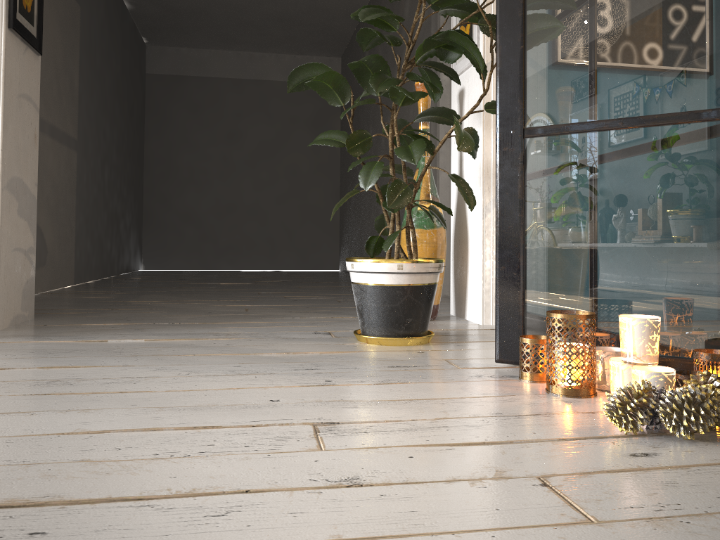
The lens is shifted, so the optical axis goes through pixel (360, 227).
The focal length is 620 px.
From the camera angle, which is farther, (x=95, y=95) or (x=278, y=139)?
(x=278, y=139)

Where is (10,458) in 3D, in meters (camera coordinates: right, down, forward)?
(-0.55, 0.36, 0.98)

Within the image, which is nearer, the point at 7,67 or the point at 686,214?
the point at 686,214

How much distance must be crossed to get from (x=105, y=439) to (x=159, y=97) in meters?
7.89

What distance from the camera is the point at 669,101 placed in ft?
5.05

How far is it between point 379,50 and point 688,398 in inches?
216

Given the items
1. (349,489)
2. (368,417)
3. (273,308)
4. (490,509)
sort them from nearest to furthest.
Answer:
(490,509)
(349,489)
(368,417)
(273,308)

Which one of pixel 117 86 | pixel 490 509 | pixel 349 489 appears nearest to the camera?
pixel 490 509

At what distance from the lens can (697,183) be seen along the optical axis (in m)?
1.50

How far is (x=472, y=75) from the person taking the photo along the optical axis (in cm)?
286

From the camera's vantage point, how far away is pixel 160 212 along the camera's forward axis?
8293 mm

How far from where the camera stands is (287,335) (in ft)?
7.70

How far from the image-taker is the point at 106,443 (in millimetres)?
1050

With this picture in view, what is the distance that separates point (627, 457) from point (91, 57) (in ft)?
18.3

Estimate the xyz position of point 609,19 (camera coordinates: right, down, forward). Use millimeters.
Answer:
(652, -544, 1627)

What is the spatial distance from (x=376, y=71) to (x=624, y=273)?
1.13m

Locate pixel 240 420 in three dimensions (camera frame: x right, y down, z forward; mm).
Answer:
(-228, 368, 1183)

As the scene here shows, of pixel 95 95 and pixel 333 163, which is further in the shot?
pixel 333 163

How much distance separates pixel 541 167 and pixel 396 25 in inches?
34.5

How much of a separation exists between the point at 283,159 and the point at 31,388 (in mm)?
7284

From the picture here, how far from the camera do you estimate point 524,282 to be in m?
1.73

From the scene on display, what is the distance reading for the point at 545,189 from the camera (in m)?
1.71

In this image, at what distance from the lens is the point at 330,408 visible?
1285mm
